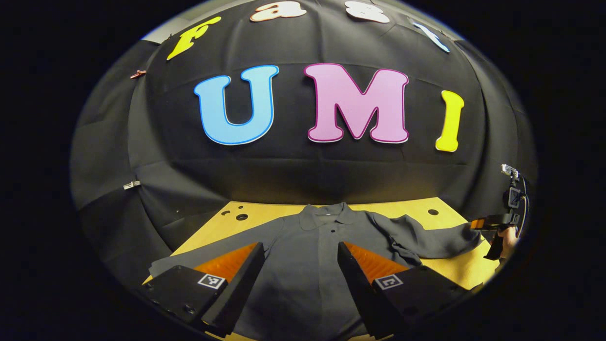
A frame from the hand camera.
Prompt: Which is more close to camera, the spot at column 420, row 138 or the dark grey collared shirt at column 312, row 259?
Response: the dark grey collared shirt at column 312, row 259

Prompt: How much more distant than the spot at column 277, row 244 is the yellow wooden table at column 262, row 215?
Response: about 6.4 inches

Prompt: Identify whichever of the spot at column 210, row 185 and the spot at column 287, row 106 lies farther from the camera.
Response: the spot at column 210, row 185

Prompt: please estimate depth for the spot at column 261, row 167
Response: about 23.0 inches

